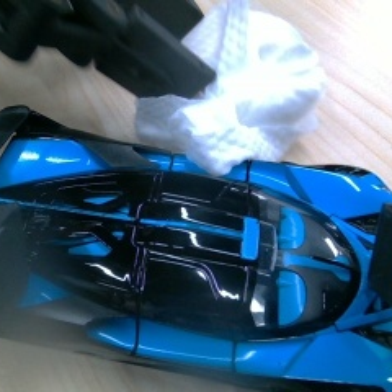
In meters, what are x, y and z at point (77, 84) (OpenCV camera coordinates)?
(-0.056, -0.053, 0.163)

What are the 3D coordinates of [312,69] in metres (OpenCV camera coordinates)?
(0.041, -0.045, 0.130)

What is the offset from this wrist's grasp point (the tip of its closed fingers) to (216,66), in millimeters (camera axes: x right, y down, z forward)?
(8, -50, 8)

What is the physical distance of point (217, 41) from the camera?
0.399 feet

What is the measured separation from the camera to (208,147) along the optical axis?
0.11m

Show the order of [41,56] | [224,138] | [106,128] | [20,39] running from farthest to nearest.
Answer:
[41,56] → [106,128] → [224,138] → [20,39]

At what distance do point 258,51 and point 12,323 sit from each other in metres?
0.11

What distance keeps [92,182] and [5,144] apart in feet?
0.10

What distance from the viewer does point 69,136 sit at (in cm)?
11.2

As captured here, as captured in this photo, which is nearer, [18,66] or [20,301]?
[20,301]

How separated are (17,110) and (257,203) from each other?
8.0cm

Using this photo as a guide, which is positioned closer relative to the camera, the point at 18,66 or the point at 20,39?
the point at 20,39

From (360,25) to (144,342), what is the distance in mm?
188

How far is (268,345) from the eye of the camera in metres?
0.09

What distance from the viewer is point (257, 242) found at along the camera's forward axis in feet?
0.30

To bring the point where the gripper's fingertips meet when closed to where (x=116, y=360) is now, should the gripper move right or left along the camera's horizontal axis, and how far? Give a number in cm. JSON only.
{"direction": "left", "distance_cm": 2.2}

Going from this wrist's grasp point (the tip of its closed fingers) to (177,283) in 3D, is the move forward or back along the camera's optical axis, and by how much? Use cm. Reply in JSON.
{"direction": "back", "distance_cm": 2.5}

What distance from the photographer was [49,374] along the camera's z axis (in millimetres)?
103

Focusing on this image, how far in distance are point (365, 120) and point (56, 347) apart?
14.6cm

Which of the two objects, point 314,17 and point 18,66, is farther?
point 314,17

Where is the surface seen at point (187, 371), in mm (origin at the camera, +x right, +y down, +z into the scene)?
(-2, 45, 92)

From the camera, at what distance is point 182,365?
0.291 feet

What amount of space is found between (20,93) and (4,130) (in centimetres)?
6.3

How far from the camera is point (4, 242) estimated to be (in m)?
0.07

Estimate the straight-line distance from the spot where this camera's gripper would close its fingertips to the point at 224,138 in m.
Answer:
0.03

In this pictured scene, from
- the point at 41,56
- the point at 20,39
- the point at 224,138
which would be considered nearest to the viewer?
the point at 20,39

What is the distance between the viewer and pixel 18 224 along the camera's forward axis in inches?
3.02
